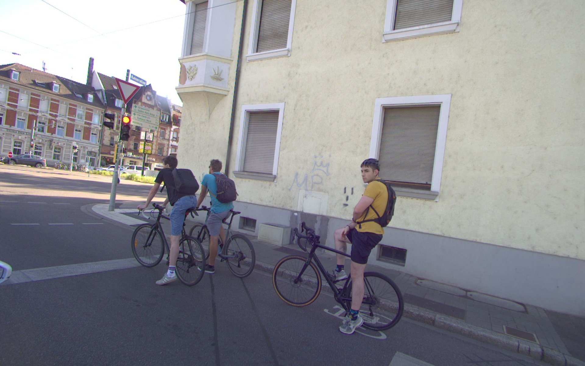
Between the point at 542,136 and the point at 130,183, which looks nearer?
the point at 542,136

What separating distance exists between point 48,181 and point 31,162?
27.7 m

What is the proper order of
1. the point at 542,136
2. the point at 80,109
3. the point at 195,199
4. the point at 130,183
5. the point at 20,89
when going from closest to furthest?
the point at 195,199 < the point at 542,136 < the point at 130,183 < the point at 20,89 < the point at 80,109

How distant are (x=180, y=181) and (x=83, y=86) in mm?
65766

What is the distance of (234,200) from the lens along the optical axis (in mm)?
5025

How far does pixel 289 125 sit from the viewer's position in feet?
26.3

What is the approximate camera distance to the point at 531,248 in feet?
17.3

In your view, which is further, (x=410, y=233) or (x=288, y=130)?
(x=288, y=130)

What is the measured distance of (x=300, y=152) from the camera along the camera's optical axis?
7811 mm

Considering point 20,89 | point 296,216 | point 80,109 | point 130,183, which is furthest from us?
point 80,109

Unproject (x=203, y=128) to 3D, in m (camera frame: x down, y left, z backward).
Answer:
(-1.95, 2.93, -9.75)

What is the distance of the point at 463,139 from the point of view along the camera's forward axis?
5.89m

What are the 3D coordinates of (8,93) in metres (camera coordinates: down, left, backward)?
(-13.63, 41.20, -43.47)

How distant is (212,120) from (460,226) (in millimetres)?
7447

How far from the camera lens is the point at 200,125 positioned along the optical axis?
9837 millimetres

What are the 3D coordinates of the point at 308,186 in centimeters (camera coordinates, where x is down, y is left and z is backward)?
(-11, -38, -760)

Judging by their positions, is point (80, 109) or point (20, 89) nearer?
point (20, 89)

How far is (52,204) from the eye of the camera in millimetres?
10090

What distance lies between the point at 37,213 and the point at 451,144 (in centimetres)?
1053

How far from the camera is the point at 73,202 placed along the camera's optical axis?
11.4m

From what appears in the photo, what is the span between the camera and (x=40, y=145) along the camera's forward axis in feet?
155

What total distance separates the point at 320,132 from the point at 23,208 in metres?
8.78

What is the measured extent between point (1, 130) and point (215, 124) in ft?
171
